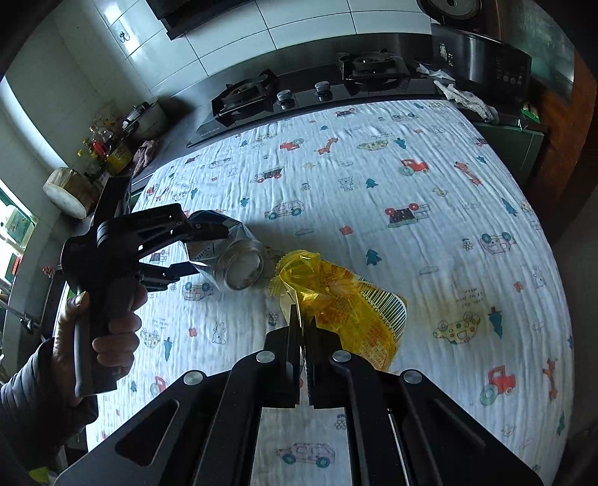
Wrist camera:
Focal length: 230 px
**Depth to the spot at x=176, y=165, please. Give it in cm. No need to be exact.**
Around 51 centimeters.

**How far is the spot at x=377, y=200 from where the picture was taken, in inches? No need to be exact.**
Around 10 inches.

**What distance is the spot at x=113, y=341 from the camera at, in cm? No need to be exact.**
Around 13 centimeters.

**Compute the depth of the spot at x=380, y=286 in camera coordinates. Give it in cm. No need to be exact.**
Around 21 centimeters.

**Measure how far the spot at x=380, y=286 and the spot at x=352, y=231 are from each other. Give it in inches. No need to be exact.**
Around 3 inches.

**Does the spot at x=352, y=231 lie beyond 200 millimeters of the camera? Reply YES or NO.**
YES.

